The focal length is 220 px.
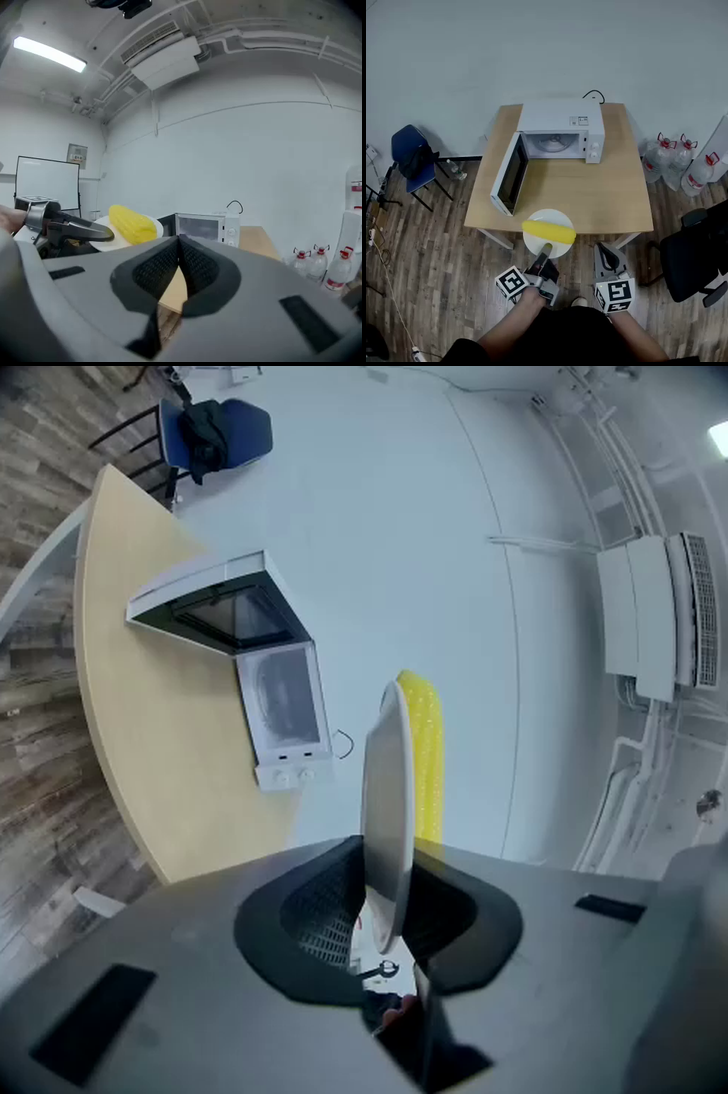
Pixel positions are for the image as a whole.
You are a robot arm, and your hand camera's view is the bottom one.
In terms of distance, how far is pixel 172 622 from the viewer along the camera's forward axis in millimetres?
260

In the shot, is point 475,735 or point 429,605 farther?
point 475,735

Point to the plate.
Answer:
[390,795]

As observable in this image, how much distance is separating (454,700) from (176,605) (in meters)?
1.189

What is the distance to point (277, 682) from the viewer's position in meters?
0.578

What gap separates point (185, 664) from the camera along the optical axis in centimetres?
34.9

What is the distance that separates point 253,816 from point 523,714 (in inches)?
58.56

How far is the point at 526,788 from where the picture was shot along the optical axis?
54.05 inches

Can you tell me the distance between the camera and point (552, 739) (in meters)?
1.301

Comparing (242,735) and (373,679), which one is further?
(373,679)

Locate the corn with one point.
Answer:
(422, 750)

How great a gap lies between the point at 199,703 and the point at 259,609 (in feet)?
0.749

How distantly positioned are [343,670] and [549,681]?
4.294 feet

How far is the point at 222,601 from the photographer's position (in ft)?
0.832

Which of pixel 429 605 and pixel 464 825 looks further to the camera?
pixel 464 825

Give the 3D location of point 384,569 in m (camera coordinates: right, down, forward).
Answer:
(0.100, -0.781, 0.946)

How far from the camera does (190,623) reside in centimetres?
29.2

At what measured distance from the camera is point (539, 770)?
4.428ft

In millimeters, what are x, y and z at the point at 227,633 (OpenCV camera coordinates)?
(-276, -194, 390)
